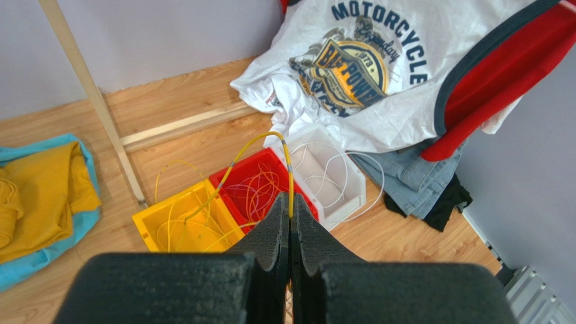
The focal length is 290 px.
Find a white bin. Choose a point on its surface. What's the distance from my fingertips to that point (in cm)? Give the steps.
Where the fingertips would meet: pixel (290, 202), depth ≈ 14.9 cm
White bin: pixel (317, 152), depth ≈ 61.0 cm
Ahead = object depth − fingertip depth = 61.0 − 14.9 = 46.1 cm
Right of the fingertips ≈ 5.2 cm
Down from the fingertips ≈ -4.5 cm
Total distance = √(ahead² + right² + down²) = √(46.1² + 5.2² + (-4.5)²) = 46.6 cm
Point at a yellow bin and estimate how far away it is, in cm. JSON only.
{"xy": [195, 237], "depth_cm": 48.7}
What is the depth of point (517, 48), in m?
0.405
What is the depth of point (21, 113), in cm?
49.6
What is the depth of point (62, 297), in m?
0.408
